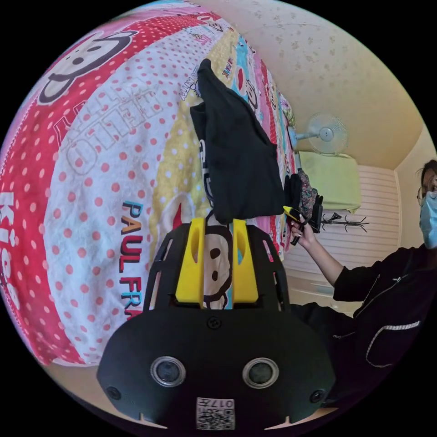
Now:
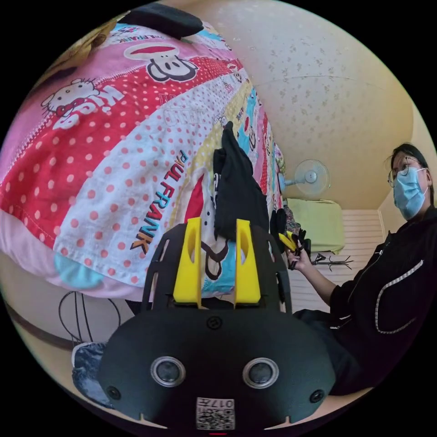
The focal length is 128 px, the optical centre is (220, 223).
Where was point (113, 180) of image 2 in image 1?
[80, 321]
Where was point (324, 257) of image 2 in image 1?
[340, 216]
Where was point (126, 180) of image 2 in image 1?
[87, 313]
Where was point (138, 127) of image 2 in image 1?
[47, 228]
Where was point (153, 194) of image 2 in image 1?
[121, 300]
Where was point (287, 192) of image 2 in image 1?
[298, 146]
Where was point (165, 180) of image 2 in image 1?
[124, 272]
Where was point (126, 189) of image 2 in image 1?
[95, 321]
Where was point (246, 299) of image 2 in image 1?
on the gripper
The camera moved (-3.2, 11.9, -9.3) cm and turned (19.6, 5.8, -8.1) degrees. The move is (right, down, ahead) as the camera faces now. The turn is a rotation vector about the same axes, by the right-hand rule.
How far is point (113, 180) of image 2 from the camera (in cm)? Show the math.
In image 1: (80, 321)
Lens distortion: too large to triangulate
Depth by eye ≈ 9.8 cm
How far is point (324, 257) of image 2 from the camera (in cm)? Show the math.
In image 1: (340, 216)
Lens distortion: too large to triangulate
Depth by eye ≈ 171.0 cm
